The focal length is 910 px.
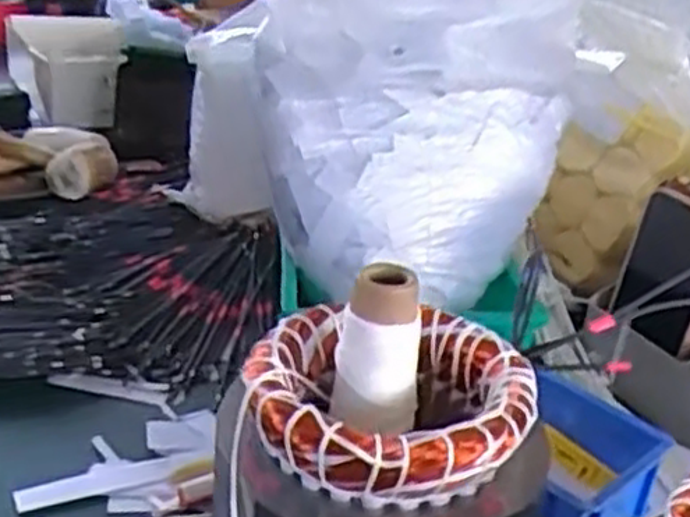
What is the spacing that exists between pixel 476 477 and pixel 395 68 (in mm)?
312

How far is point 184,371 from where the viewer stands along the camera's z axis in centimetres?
65.4

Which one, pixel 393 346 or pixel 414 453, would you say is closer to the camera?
pixel 414 453

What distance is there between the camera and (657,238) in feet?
2.066

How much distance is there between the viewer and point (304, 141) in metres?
0.615

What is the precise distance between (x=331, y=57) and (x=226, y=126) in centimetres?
20.6

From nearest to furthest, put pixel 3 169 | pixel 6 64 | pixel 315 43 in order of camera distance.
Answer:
pixel 315 43, pixel 3 169, pixel 6 64

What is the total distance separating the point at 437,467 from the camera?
364 mm

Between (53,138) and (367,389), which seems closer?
(367,389)

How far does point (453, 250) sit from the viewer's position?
2.114 ft

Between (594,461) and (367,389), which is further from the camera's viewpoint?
(594,461)

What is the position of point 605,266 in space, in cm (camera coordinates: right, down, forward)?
(21.5, 0.7, 73.9)

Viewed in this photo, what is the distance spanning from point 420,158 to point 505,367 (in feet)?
0.784

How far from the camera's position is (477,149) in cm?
65.3

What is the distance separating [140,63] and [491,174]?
49.6cm

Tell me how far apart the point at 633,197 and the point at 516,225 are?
135 millimetres

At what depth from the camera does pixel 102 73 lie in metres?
1.127

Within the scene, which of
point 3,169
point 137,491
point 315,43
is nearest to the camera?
point 137,491

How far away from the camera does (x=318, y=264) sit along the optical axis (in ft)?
2.071

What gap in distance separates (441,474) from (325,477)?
0.047m

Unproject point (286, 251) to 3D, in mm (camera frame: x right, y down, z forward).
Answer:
(-41, -5, 656)

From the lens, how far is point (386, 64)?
0.607 meters

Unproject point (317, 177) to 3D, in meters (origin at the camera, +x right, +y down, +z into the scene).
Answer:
(-0.018, -0.054, 0.612)
